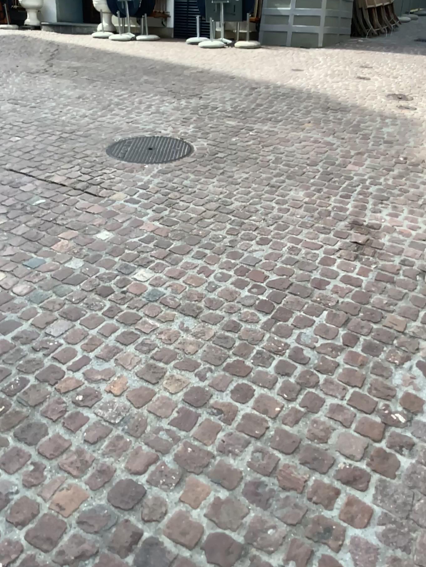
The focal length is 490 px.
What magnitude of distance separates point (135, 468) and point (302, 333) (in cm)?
95

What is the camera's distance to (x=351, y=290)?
8.02 feet

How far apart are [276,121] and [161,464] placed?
4.06 m

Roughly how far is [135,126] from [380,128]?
92.6 inches

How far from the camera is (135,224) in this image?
298 cm

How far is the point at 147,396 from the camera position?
1840 millimetres

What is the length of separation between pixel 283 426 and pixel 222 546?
0.48 meters

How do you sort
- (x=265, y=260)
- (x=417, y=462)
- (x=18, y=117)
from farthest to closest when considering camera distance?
(x=18, y=117)
(x=265, y=260)
(x=417, y=462)

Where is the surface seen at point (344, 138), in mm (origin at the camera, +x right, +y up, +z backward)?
(1208, 1334, -4510)

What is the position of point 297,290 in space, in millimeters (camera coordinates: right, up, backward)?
(419, -35, -2442)

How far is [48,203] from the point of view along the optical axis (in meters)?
3.24

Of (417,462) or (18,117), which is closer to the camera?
(417,462)

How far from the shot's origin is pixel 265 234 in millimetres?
2913

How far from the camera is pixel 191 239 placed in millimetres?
2849

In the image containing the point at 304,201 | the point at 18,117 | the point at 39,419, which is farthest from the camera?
the point at 18,117

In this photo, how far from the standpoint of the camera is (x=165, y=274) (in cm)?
254

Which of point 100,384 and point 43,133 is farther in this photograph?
point 43,133

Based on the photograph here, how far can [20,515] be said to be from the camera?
1.45m

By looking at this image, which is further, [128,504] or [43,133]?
[43,133]

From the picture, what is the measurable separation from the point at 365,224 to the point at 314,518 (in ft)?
6.56

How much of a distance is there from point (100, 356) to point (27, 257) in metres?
0.95

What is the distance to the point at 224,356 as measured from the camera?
2.04m

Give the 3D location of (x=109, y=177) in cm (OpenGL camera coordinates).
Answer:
(-75, 77, -359)
